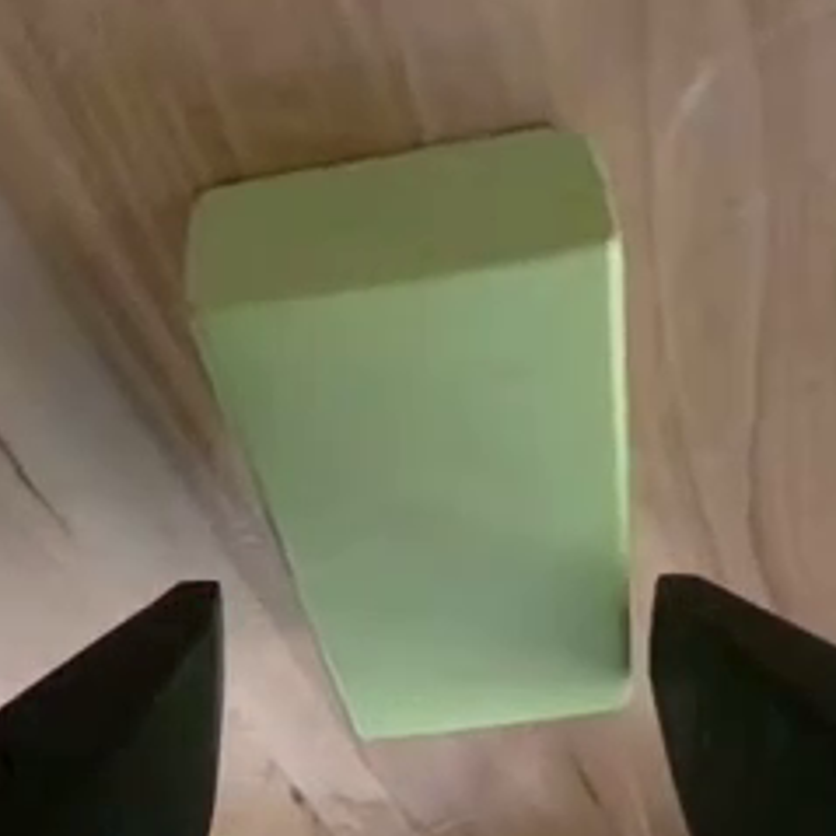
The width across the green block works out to 2.8 centimeters.
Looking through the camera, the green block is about 7.6 centimeters away.
